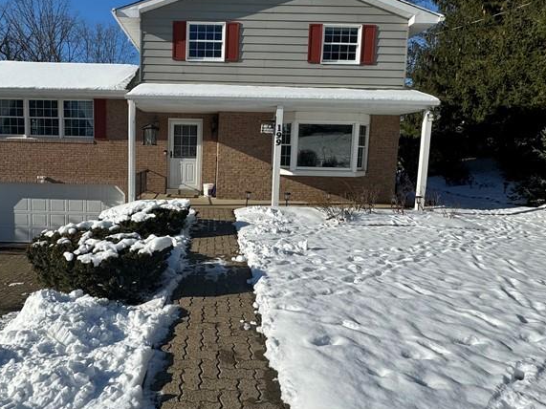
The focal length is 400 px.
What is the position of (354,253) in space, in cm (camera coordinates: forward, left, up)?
(735, -131, -84)

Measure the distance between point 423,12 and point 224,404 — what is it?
12.4 meters

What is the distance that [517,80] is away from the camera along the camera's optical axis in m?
16.2

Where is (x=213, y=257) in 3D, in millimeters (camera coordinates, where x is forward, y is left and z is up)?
(7109, 1139, -941)

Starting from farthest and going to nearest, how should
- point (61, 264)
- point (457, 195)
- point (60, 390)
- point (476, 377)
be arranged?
point (457, 195)
point (61, 264)
point (476, 377)
point (60, 390)

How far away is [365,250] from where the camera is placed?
7.58 metres

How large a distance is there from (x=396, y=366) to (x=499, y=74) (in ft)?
52.0

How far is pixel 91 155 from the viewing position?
478 inches

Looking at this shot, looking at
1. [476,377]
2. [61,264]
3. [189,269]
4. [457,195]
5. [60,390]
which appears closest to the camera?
[60,390]

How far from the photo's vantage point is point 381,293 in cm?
553

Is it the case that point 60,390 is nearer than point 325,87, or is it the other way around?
point 60,390

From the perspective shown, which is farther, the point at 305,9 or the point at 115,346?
the point at 305,9

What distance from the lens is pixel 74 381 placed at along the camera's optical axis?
3204mm

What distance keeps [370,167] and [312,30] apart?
453 centimetres

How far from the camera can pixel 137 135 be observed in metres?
12.2

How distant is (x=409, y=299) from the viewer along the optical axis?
542 cm

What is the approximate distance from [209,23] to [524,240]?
31.6 ft

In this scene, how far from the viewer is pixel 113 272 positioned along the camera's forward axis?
203 inches

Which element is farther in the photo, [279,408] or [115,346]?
[115,346]

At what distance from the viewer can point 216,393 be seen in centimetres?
330

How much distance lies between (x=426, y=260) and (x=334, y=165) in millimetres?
5821

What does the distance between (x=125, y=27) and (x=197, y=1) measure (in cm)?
277

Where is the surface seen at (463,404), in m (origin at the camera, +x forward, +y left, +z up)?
(3.33, -1.36, -1.48)
